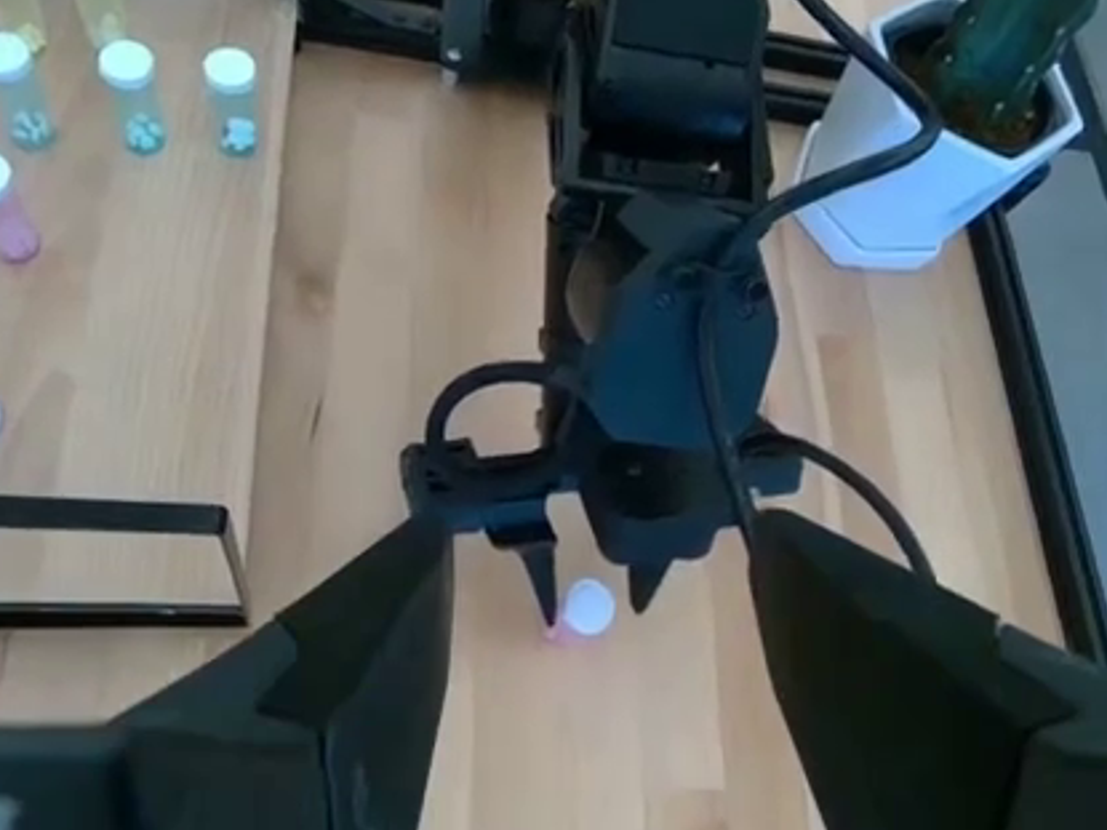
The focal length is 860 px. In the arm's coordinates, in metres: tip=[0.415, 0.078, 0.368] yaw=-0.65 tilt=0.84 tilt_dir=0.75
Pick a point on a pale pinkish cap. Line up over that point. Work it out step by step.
Pale pinkish cap: pixel (585, 612)
Where the gripper would land: (388, 769)
Offset right in the image ≈ 0.090 m
Offset up in the image ≈ 0.071 m
Image right, in the arm's axes = (cos(yaw), sin(yaw)) = (cos(-0.65), sin(-0.65)) = (0.796, -0.605)
Image up, in the arm's axes = (-sin(yaw), cos(yaw)) = (0.605, 0.796)
Move = offset right × image right + offset up × image up = 0.090 × (0.796, -0.605) + 0.071 × (0.605, 0.796) = (0.115, 0.002) m
Goal = tip + move = (0.415, 0.078) + (0.115, 0.002) = (0.530, 0.080) m
Length of the move = √(0.115² + 0.002²) = 0.115 m
Lined up before the move (within 0.02 m)? 0.115 ≥ 0.02, so no
